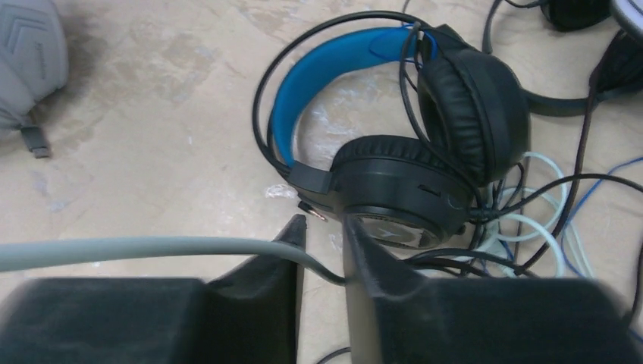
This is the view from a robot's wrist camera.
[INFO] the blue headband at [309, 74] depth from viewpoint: 30.5 centimeters.
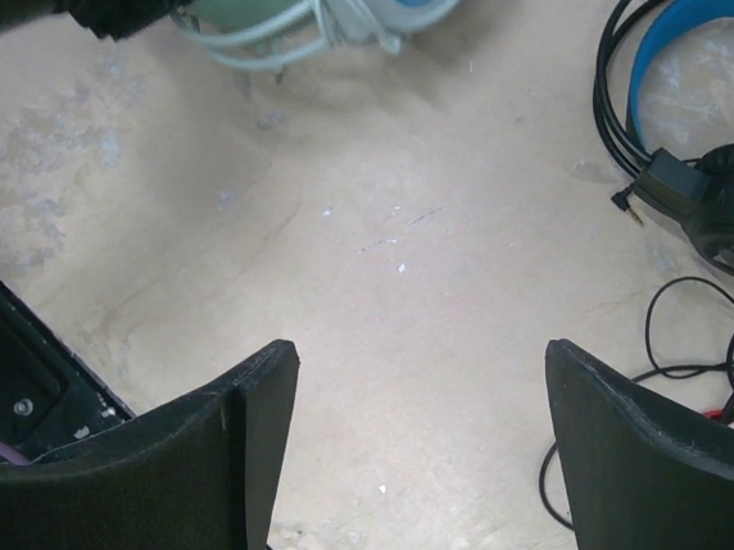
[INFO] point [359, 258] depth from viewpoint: 42.2 centimeters.
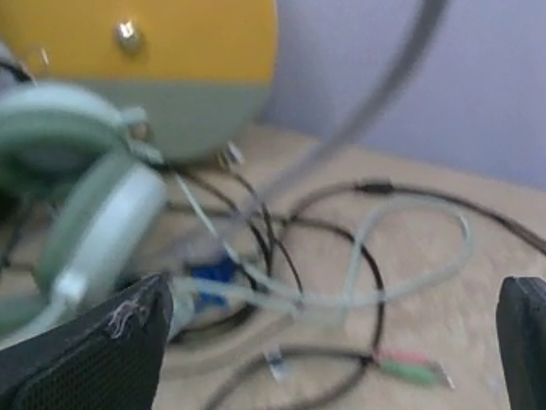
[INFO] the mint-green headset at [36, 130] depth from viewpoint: 43.5 centimeters.
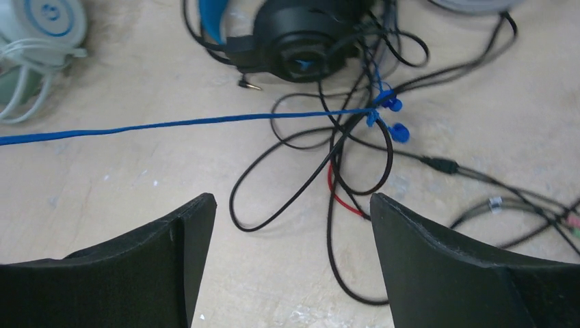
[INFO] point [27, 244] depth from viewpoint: 38.5 centimeters.
